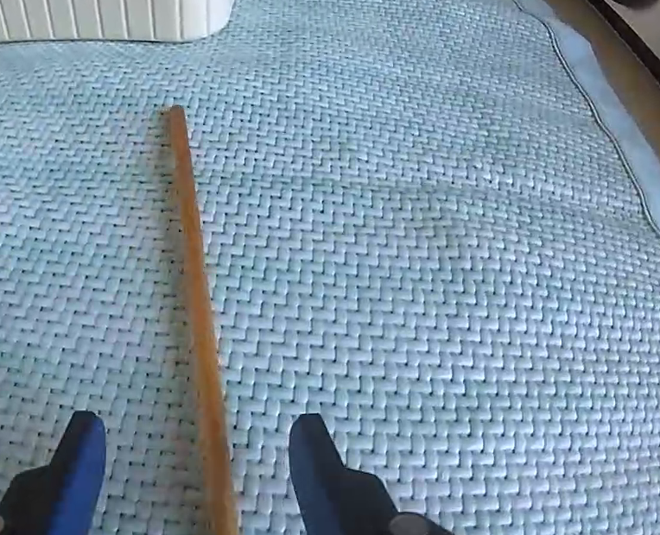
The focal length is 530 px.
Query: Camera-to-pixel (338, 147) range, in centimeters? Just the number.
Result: 22.8
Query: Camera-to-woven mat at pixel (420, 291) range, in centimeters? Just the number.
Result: 18.7
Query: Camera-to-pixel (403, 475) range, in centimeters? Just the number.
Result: 14.5
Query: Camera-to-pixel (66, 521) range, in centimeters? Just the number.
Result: 7.0
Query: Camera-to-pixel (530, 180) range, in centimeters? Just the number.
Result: 24.2
